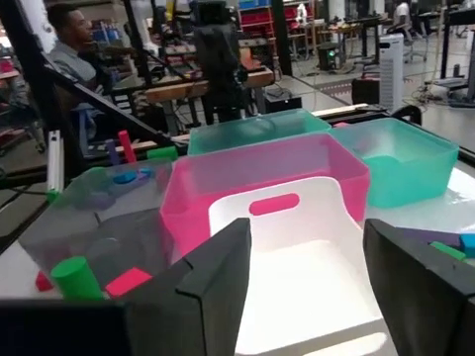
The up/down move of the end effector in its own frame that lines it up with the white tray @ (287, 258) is 158 mm down.
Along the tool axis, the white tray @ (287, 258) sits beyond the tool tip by 213 mm.
